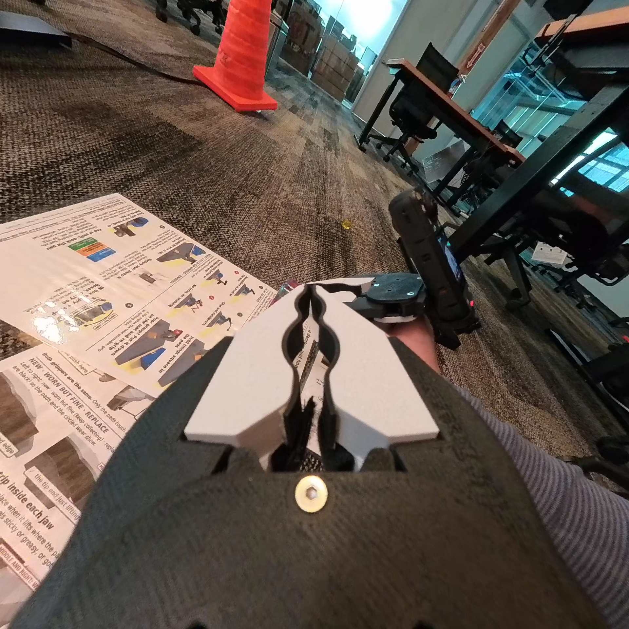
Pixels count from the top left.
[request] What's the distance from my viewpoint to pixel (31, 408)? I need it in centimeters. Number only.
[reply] 23.8
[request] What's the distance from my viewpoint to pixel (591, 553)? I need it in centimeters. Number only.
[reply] 19.0
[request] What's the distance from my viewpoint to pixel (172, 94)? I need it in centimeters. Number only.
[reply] 92.4
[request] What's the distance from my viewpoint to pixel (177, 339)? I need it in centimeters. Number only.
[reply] 35.0
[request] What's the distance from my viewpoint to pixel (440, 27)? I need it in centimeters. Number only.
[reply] 459.6
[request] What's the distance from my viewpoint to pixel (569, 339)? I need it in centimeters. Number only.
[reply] 168.7
